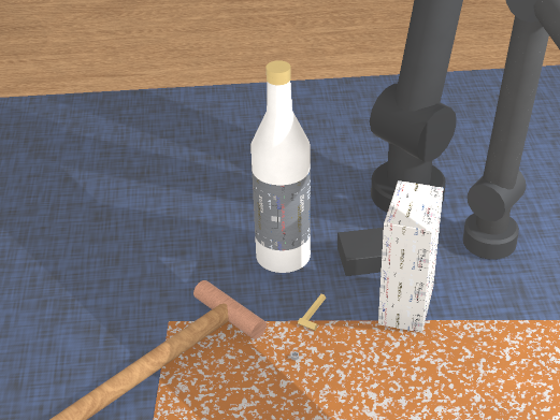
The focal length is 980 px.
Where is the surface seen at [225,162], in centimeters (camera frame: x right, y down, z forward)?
(-8.6, -7.5, 155.7)

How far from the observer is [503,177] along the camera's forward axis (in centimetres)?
128.7

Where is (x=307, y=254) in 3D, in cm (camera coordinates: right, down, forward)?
(3.9, 6.1, 135.8)

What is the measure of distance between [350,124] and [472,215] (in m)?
0.333

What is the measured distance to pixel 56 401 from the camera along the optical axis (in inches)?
46.49

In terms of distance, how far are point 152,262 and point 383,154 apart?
0.425 m

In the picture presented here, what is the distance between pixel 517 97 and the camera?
120.6 centimetres

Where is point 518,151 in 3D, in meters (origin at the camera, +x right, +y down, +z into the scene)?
(0.309, -0.075, 1.264)

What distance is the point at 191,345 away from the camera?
4.036 ft

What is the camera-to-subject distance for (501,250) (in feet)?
4.422

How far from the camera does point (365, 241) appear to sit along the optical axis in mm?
1352

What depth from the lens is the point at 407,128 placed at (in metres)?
1.351

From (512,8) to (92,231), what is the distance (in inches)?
26.38

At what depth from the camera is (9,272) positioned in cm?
136.4

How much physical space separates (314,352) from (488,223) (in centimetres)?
31.1

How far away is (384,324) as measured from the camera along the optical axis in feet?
4.141
